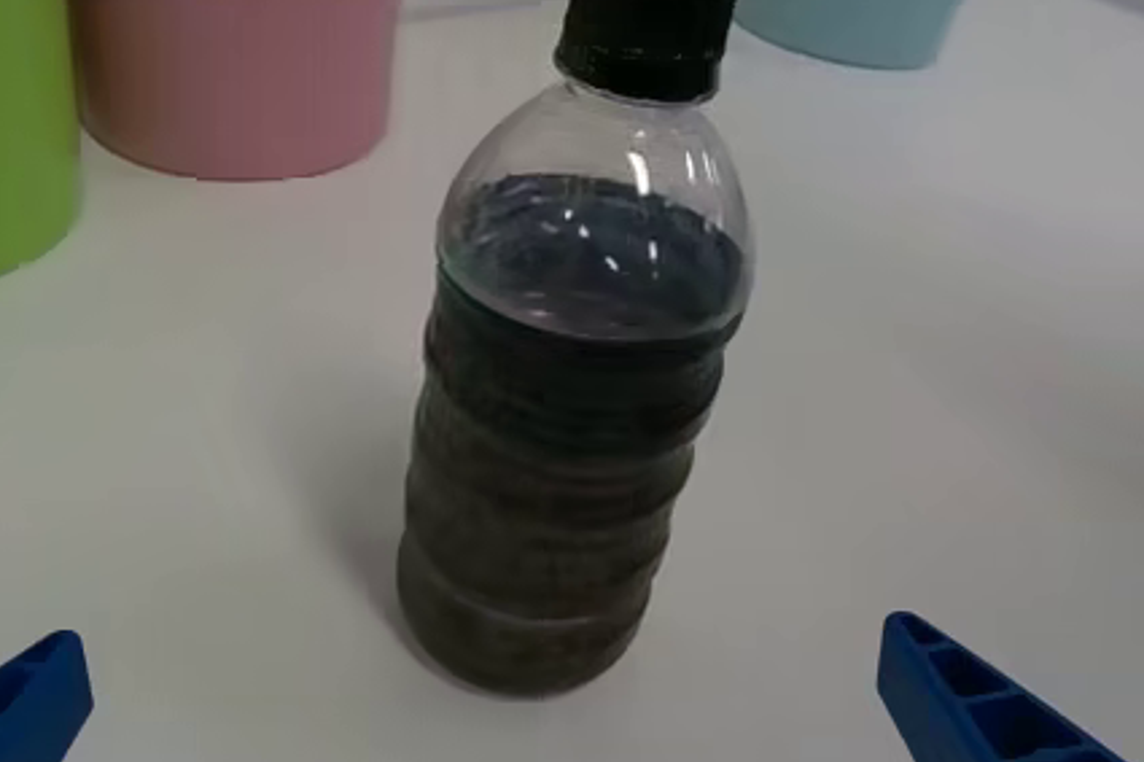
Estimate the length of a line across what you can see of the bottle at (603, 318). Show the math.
Real size ≈ 6.2 cm
Edge pixels: (437, 299), (731, 334)
Apparent size = √((731 - 437)² + (334 - 299)²) = 296 px
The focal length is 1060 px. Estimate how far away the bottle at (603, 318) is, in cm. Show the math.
Depth = focal length · real size / apparent size = 1060 · 6.2 / 296 = 22.2 cm
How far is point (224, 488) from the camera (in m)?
0.33
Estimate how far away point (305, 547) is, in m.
0.31
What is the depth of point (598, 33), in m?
0.19
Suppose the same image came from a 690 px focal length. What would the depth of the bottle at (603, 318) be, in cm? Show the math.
Depth = focal length · real size / apparent size = 690 · 6.2 / 296 = 14.5 cm
